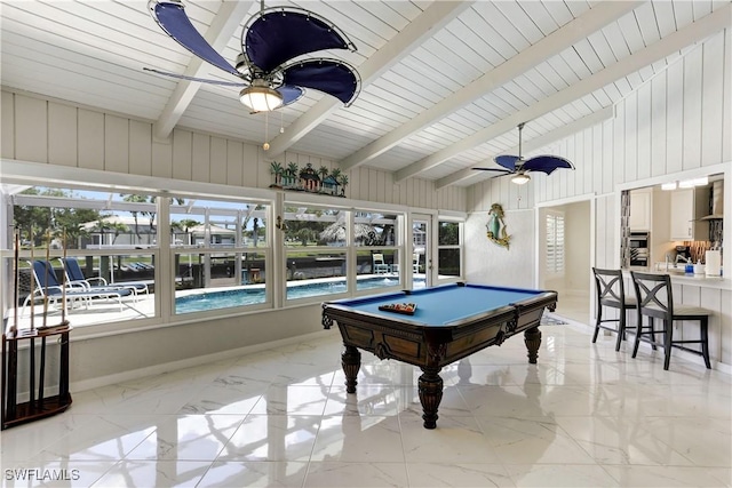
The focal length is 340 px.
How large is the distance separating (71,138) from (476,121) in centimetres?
457

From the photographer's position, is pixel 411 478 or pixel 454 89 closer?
pixel 411 478

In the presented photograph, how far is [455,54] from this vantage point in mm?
3227

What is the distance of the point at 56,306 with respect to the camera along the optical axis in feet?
10.7

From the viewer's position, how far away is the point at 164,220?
362 cm

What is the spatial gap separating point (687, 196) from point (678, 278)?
2.62 metres

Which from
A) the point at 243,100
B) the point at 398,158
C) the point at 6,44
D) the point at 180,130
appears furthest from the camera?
the point at 398,158

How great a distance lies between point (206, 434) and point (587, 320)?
229 inches

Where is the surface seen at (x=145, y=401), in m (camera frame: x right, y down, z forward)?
(-1.92, 1.37, 2.94)

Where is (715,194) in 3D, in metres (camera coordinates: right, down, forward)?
(5.02, -0.71, 4.86)

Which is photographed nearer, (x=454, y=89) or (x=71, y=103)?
(x=71, y=103)

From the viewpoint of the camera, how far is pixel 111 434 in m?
2.45

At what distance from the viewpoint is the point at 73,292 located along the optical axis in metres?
3.26

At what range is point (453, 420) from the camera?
265cm

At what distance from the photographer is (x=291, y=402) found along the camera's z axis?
9.62 ft

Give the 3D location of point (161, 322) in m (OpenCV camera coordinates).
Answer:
(-2.18, 0.84, 3.62)

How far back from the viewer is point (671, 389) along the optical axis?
3143 millimetres

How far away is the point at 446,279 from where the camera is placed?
7.36 m

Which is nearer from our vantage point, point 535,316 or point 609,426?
point 609,426

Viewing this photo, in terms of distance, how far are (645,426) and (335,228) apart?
411cm

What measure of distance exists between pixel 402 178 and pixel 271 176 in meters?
2.43

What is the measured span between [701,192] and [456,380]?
523 cm

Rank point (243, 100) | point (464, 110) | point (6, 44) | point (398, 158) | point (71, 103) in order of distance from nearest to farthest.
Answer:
1. point (243, 100)
2. point (6, 44)
3. point (71, 103)
4. point (464, 110)
5. point (398, 158)
